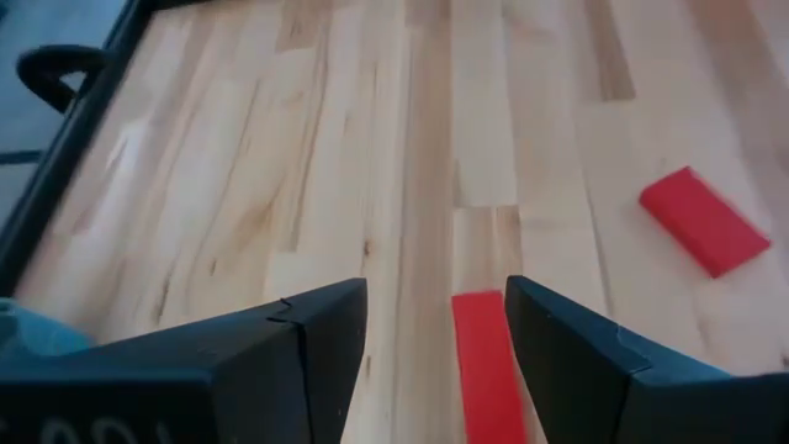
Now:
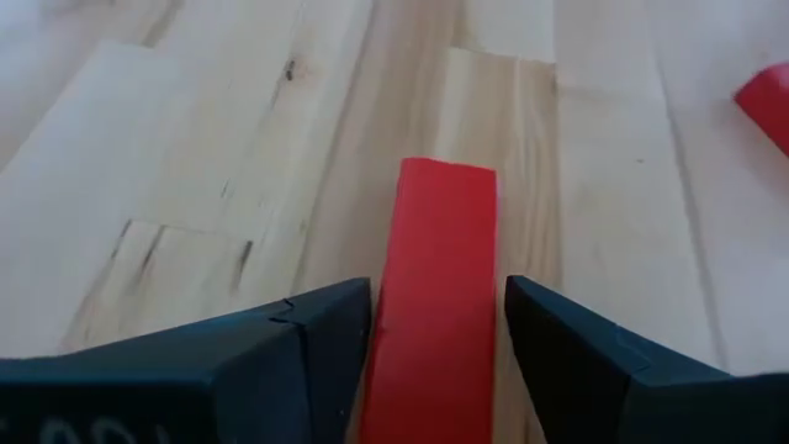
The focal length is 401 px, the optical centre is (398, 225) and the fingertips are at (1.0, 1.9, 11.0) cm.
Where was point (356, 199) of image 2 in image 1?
[416, 325]
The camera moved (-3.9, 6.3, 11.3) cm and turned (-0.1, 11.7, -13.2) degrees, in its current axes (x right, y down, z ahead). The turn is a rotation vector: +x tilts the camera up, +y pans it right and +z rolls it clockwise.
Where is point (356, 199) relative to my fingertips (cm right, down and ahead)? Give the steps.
Same point in image 1: (416, 325)
Lens distortion: small
Corrected for the turn = (416, 325) rotated by (0.1, -11.7, 13.2) degrees = (310, 318)
Shift in y = 318 − 199 = 119 px
Pixels from centre = 318 − 225 = 93 px
Depth = (focal length × move down − pixels from centre × move ahead) ÷ shift = (401 × 6.3 − 93 × 11.3) ÷ 119 = (2526.3 − 1050.9) ÷ 119 = 1475.4 ÷ 119 = 12.4 cm
Right of the camera = (x − centre x) × depth ÷ focal length = (356 − 398) × 12.4 ÷ 401 = -1.3 cm
Down from the camera = (y − centre y) × depth ÷ focal length = (199 − 225) × 12.4 ÷ 401 = -0.8 cm
Offset = (right, down, depth) − fingertips = (-1.3, -0.8, 12.4) − (1.0, 1.9, 11.0) = (-2.3, -2.7, 1.4) cm
Between the fingers? no
